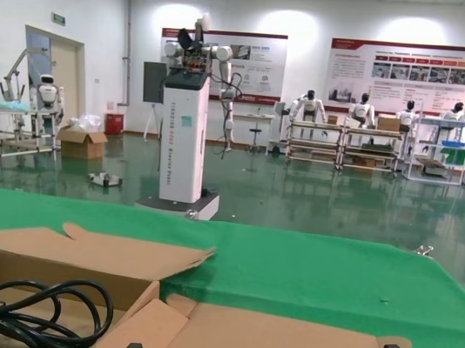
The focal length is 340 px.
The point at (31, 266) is 3.3 centimetres above the table.
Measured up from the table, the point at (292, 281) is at 0.0 centimetres.
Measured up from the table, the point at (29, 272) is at 2.3 centimetres.
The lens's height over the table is 26.9 centimetres.
